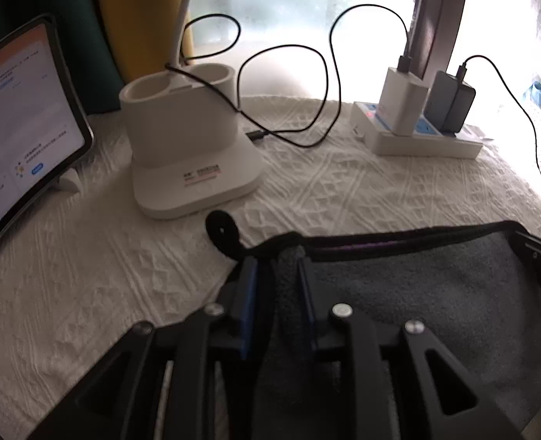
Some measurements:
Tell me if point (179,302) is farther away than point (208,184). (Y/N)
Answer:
N.
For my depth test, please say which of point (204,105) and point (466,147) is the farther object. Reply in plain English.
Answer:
Farther: point (466,147)
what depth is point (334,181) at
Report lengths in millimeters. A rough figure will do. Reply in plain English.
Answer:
The depth is 181 mm.
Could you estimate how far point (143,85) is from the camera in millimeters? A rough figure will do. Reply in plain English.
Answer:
Point (143,85) sits about 139 mm away.
